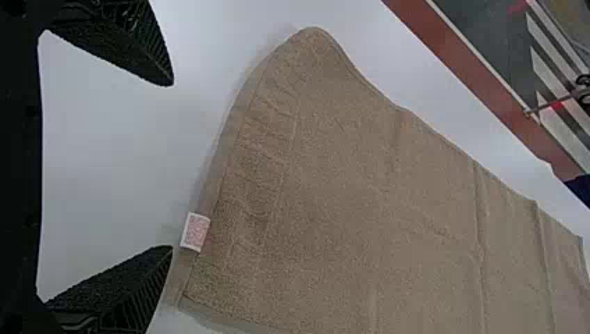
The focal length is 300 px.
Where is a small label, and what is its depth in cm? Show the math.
Pixel: (198, 223)
Endpoints: (190, 247), (200, 215)
Size in pixels = sqrt((200 - 190)^2 + (247 - 215)^2) = 34 px
True size: about 2.6 cm
Depth = focal length * true size / size in pixels = 300 * 2.6 / 34 = 22.9 cm
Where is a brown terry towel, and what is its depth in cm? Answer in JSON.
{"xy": [373, 238], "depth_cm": 34.1}
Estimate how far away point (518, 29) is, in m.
3.993
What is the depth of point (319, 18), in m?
0.420
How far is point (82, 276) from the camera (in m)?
0.197
